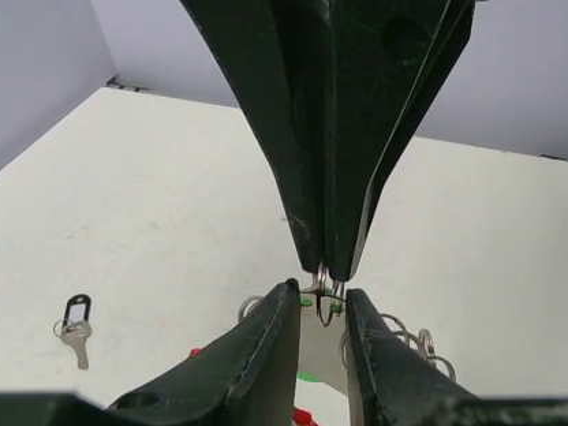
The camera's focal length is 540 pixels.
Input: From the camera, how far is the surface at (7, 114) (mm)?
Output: 724
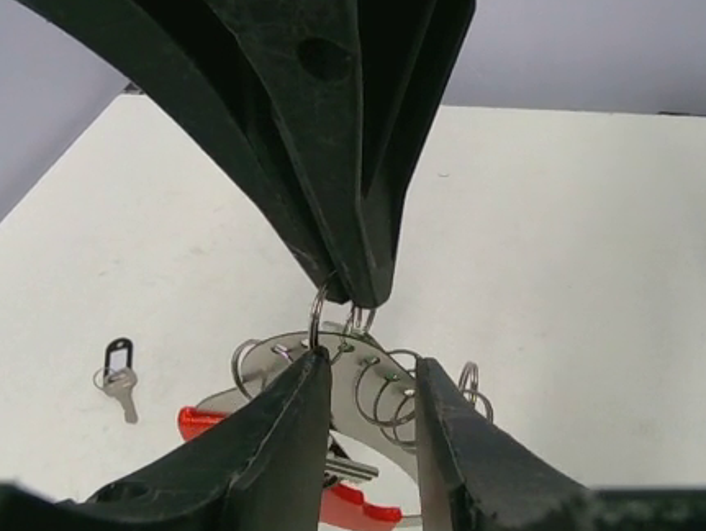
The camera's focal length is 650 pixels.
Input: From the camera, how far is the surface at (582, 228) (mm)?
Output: 518
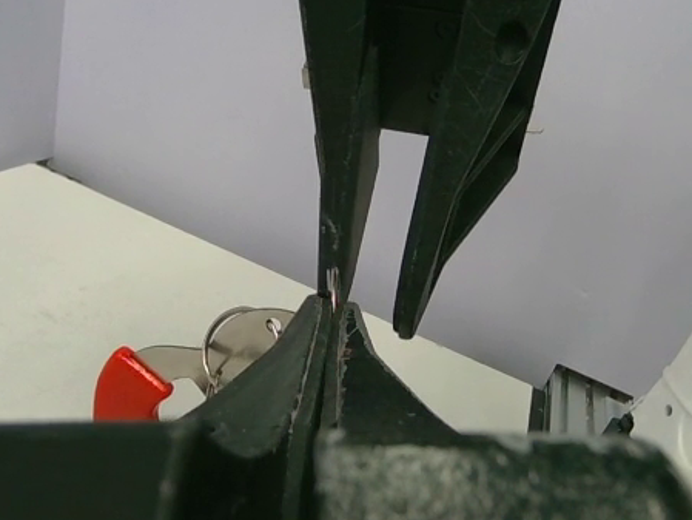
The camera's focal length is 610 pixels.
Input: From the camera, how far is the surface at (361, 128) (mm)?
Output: 156
